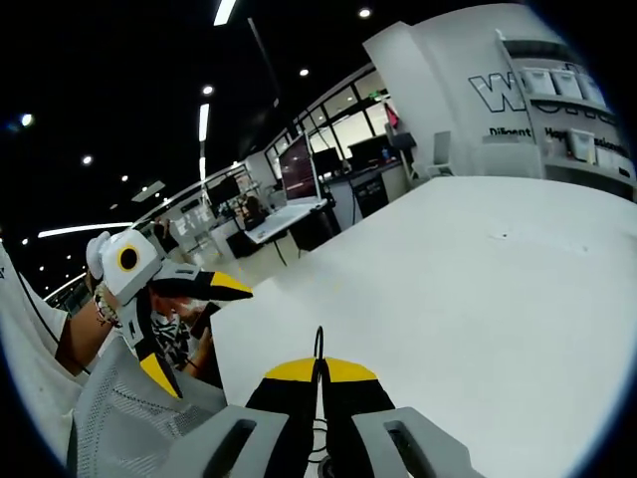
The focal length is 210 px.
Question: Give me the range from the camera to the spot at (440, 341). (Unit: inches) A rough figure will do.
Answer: 9 in

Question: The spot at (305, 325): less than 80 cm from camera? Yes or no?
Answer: yes

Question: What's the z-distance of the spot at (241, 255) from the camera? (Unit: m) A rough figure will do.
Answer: 3.65 m

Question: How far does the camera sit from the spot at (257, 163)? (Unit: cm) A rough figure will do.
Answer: 500 cm

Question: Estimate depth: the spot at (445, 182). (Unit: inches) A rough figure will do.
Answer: 33 in

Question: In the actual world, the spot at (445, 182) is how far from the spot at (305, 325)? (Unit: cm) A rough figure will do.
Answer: 90 cm

